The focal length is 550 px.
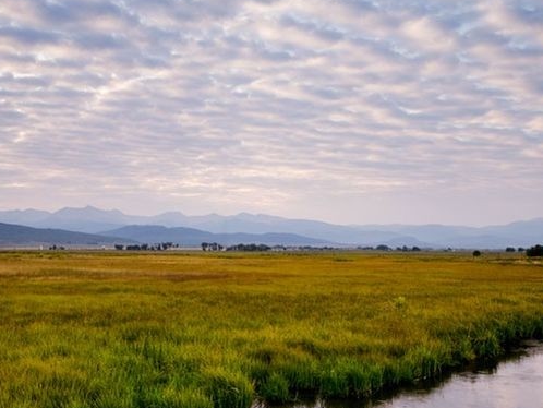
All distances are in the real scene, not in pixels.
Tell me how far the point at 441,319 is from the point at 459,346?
429cm

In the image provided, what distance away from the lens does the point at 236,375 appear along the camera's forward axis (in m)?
15.0

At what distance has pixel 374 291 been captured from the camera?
131 ft

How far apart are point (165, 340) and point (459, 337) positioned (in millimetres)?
12607

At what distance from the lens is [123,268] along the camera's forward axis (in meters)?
66.4

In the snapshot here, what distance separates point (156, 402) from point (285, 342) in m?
7.36

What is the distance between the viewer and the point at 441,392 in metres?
17.7

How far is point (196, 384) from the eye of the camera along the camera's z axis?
47.2ft

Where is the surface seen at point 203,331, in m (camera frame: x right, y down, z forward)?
(-2.70, 4.94, 21.05)

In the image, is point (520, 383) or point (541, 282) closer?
point (520, 383)

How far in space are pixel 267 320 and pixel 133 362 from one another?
9.67m

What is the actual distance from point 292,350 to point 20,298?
18.8 metres

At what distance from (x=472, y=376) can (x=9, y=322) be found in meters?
18.0

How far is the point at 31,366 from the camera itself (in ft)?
48.5

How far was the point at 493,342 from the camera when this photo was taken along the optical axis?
24.8 metres

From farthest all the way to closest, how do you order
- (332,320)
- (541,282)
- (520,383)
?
1. (541,282)
2. (332,320)
3. (520,383)

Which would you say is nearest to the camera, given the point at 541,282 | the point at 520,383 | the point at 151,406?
the point at 151,406

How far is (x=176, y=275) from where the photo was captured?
187 ft

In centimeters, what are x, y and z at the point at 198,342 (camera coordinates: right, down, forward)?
(-259, 484, 1902)

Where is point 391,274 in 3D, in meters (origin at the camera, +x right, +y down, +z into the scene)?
(13.28, 8.09, 64.39)

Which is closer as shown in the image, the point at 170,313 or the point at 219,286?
the point at 170,313

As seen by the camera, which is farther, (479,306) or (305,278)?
(305,278)

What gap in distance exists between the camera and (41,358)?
16.0 meters
